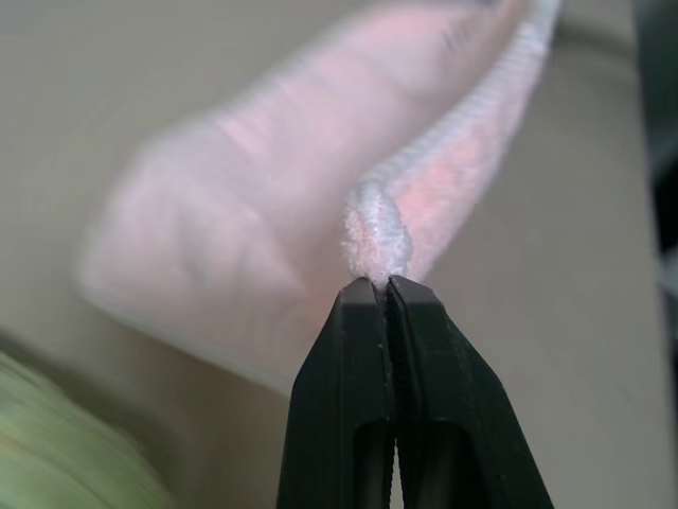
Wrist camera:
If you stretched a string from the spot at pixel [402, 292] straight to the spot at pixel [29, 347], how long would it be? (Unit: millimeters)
187 millimeters

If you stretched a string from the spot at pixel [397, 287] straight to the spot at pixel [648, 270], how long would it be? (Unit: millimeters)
274 millimeters

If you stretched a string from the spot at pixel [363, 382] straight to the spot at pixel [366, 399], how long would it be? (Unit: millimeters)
3 millimeters

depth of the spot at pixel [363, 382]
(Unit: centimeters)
6.3 centimeters

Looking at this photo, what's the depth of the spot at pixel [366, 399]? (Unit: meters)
0.061 meters

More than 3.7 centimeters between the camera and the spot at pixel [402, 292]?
yes

